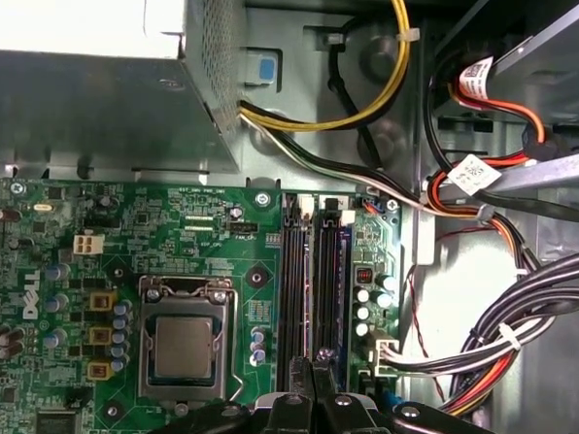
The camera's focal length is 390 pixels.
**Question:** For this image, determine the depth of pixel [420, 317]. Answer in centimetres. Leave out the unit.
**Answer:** 23.1

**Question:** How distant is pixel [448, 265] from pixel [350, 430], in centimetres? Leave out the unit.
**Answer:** 17.9

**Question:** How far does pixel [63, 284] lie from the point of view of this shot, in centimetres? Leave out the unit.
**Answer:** 20.7

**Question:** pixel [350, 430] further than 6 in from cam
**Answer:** no

